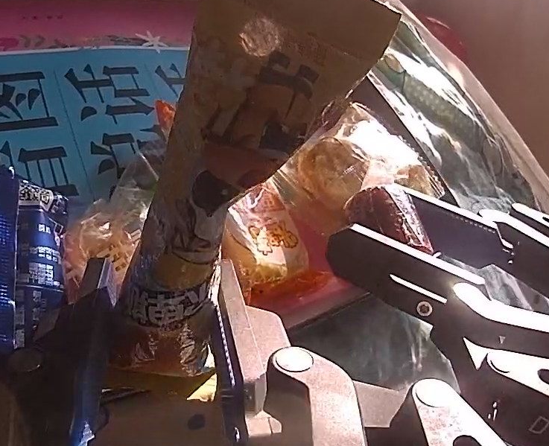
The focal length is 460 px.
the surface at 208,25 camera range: 70 mm.
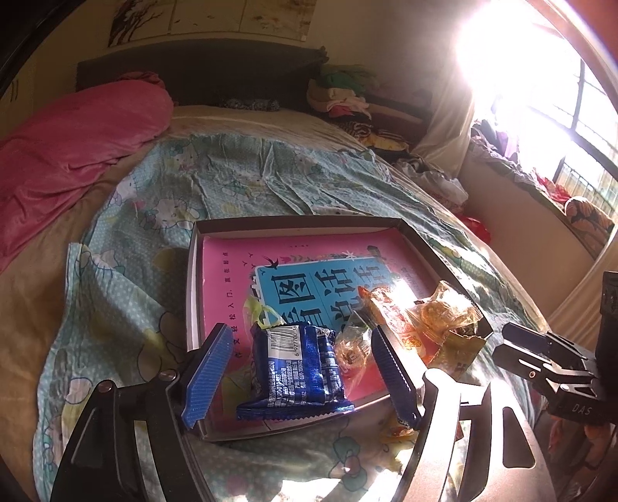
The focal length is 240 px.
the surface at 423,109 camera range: 1444 mm.
